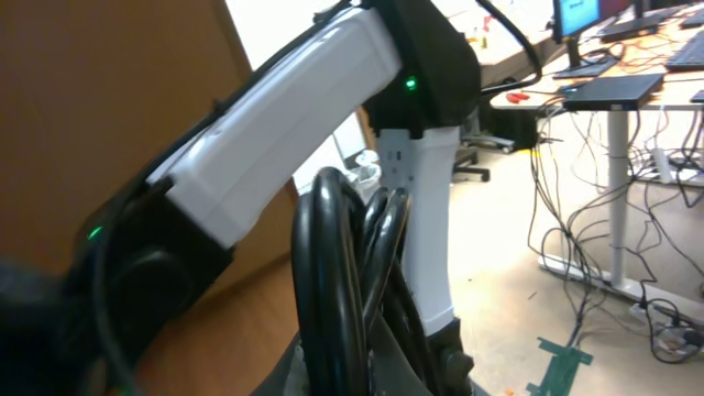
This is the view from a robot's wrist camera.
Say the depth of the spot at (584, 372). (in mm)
In camera coordinates, the spot at (584, 372) has a depth of 1232 mm.
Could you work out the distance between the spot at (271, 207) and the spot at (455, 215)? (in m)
The estimated distance from the spot at (455, 215) to the spot at (271, 207) is 1.759 m.
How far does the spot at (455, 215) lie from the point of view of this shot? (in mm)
From the viewpoint of this photo, the spot at (455, 215) is 2377 mm away.
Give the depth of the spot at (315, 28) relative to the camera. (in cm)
From the lens, the spot at (315, 28) is about 25.7 cm away.
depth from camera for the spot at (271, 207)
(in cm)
Looking through the camera, the spot at (271, 207) is about 85.7 cm away.
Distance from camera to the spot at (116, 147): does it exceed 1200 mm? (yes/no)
No
